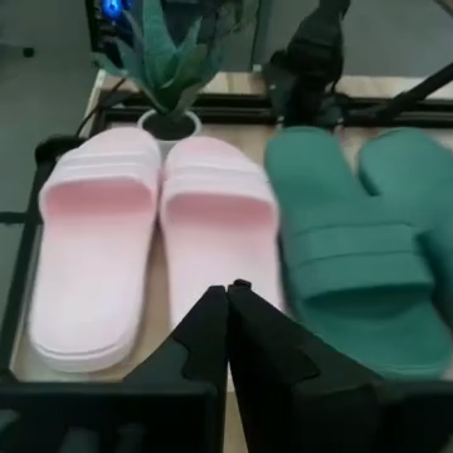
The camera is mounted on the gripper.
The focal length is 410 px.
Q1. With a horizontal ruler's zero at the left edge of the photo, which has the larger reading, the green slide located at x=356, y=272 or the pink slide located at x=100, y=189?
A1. The green slide

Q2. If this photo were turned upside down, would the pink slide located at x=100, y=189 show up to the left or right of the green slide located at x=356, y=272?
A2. Right

